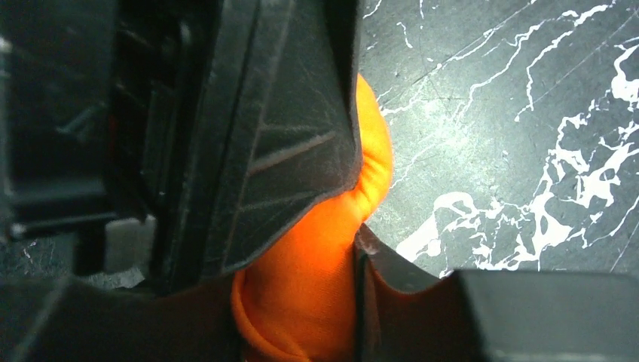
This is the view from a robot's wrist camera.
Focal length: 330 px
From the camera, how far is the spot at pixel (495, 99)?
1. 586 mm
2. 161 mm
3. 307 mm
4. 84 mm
2.
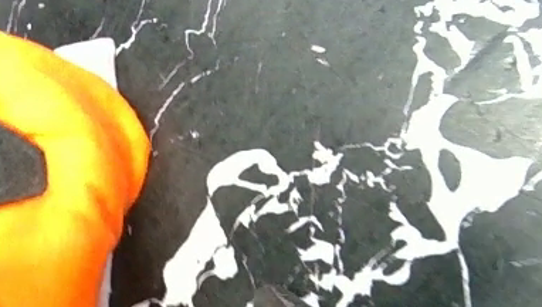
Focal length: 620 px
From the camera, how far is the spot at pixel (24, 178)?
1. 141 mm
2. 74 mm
1.
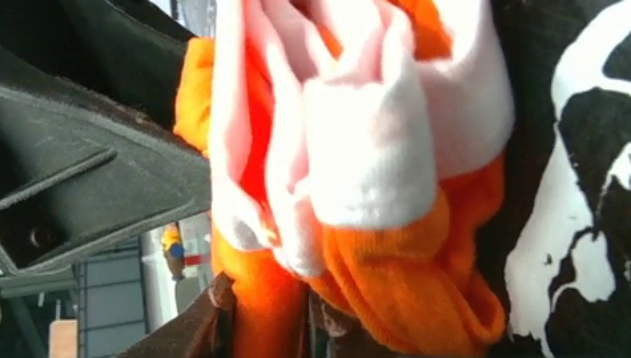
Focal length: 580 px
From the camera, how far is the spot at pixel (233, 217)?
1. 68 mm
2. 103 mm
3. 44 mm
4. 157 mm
2.
